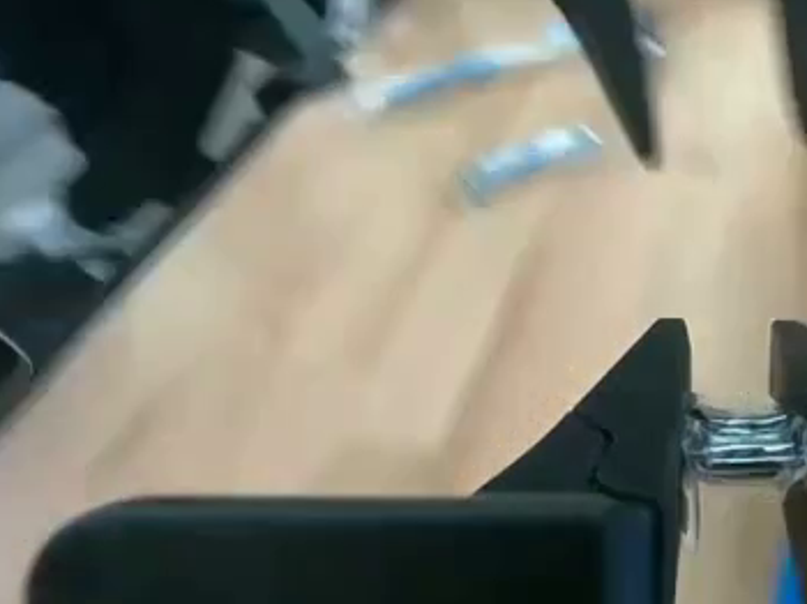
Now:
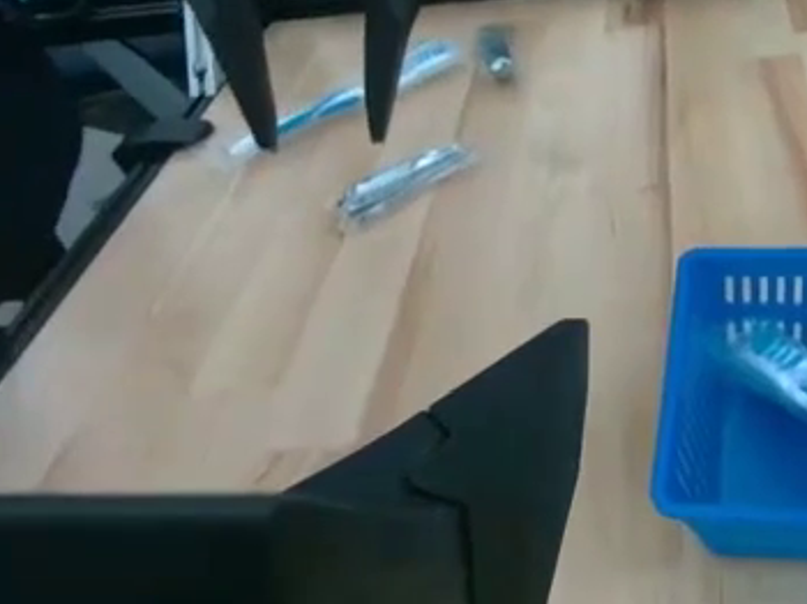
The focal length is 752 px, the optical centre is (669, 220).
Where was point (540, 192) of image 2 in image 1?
[673, 197]
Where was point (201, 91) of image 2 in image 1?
[344, 35]
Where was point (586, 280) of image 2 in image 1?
[710, 306]
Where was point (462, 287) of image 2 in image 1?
[575, 291]
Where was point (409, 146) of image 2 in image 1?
[539, 125]
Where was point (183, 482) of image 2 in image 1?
[258, 458]
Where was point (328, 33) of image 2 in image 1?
out of view
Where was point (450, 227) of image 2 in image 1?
[571, 220]
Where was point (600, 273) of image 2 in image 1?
[729, 302]
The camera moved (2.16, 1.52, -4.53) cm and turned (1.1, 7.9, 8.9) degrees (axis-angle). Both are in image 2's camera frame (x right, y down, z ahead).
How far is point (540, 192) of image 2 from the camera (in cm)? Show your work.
Match in image 1: (673, 197)
Lens distortion: small
Without the rotation = (673, 197) rotated by (-1.1, -7.9, -8.9) degrees = (567, 219)
Shift in x = 567 - 540 = 27 px
Pixels from centre = 567 - 669 = -102 px
Depth = (focal length * move right - pixels from centre * move ahead) / shift = (752 * 2.16 - (-102) * (-4.53)) / 27 = (1624.32 - 462.06) / 27 = 1162.26 / 27 = 43.0 cm
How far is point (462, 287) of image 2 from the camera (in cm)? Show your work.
Match in image 1: (575, 291)
Lens distortion: small
Without the rotation = (575, 291) rotated by (-1.1, -7.9, -8.9) degrees = (481, 330)
Shift in y = 330 - 287 = 43 px
Pixels from centre = 330 - 220 = 110 px
Depth = (focal length * move down - pixels from centre * move ahead) / shift = (752 * 1.52 - 110 * (-4.53)) / 43 = (1143.04 - (-498.3)) / 43 = 1641.34 / 43 = 38.2 cm
